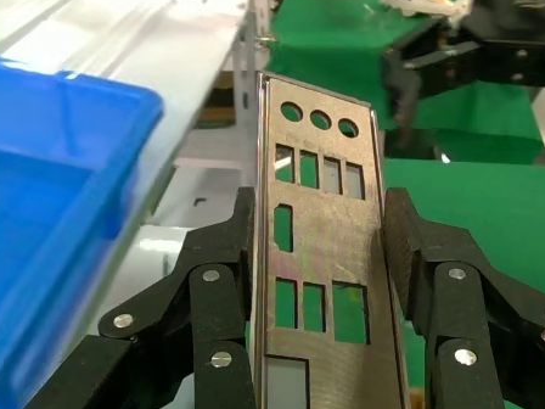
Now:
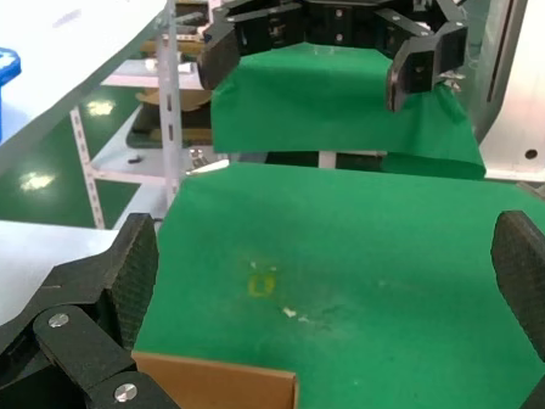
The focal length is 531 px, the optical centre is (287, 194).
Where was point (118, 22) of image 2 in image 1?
[204, 28]
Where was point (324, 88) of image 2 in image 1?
[375, 65]
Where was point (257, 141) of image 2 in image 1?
hidden
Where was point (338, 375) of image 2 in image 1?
hidden
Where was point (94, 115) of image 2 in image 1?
hidden
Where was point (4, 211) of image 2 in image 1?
hidden
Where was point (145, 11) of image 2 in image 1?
[230, 14]
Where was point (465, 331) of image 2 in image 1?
out of view
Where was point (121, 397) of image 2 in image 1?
on the gripper
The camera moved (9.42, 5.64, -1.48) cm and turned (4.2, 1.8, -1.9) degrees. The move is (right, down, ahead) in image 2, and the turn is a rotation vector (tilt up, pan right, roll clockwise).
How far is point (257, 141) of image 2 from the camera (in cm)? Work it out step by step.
Same point in image 1: hidden, so can't triangulate
Depth: about 147.3 cm
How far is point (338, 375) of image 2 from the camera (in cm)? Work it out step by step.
Same point in image 1: hidden, so can't triangulate
Depth: about 56.4 cm
